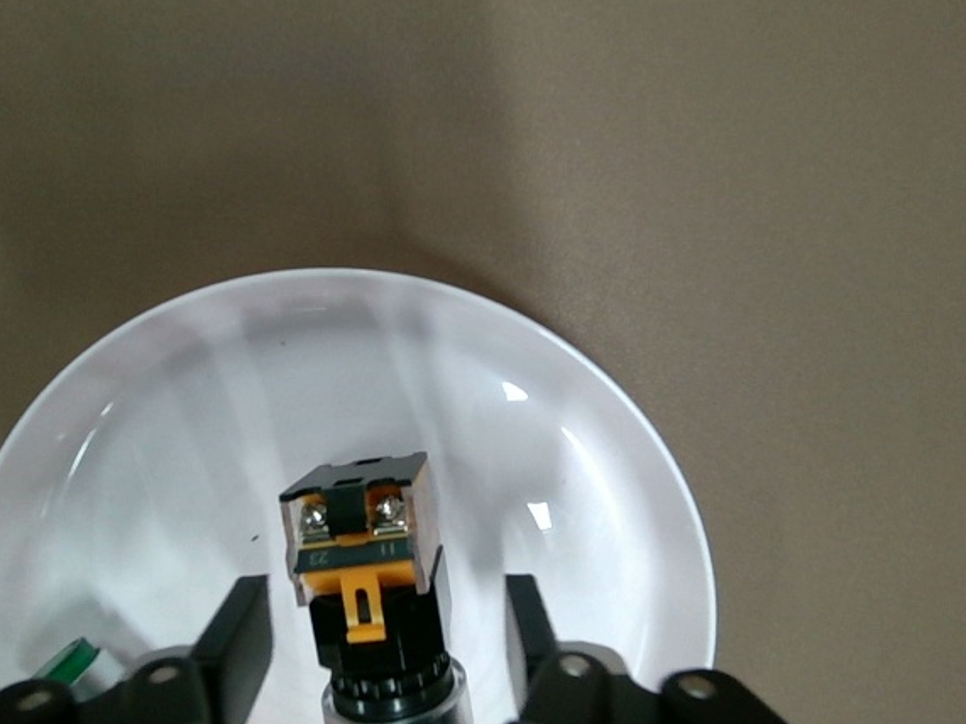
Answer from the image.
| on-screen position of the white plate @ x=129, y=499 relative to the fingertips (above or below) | above |
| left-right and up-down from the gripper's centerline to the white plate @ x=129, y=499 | 6.7cm to the left, then 2.4cm up |
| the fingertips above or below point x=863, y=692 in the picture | above |
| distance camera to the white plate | 17.0cm |
